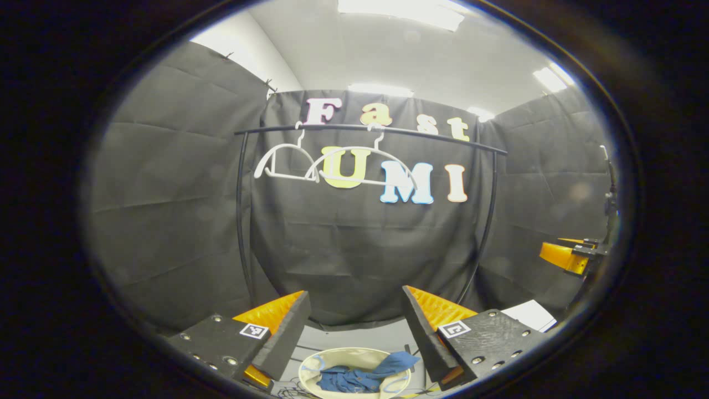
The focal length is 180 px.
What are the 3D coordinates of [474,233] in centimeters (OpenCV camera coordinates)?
(93.9, 28.0, 111.7)

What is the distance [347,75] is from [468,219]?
2.864 m

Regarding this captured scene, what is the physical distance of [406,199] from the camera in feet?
3.632

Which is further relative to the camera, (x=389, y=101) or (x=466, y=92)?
(x=466, y=92)

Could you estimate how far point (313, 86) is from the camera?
2548 mm

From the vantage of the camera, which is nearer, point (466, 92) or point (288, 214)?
point (288, 214)

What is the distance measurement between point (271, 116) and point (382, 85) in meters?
2.186

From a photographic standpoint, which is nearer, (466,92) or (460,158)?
(460,158)

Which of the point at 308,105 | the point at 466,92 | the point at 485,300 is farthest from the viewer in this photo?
the point at 466,92

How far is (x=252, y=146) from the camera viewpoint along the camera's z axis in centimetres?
108.0

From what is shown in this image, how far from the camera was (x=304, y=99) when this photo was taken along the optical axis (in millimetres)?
1155

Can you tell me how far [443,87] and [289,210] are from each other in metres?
2.903

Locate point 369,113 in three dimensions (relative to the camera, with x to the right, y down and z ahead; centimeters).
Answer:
(11.5, -74.4, 116.9)

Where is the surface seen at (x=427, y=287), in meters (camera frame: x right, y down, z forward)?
(0.563, 0.742, 1.111)

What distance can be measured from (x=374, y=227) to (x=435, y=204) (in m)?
0.458

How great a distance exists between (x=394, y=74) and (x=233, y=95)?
2320 millimetres

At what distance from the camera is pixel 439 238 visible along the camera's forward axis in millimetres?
1106

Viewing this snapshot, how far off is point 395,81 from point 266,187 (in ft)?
8.688

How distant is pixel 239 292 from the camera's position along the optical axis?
853 mm

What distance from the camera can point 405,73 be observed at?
6.199ft

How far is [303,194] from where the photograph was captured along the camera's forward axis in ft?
3.598

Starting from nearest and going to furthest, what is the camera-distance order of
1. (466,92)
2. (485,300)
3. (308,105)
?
(485,300), (308,105), (466,92)

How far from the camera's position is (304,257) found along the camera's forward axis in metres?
1.085
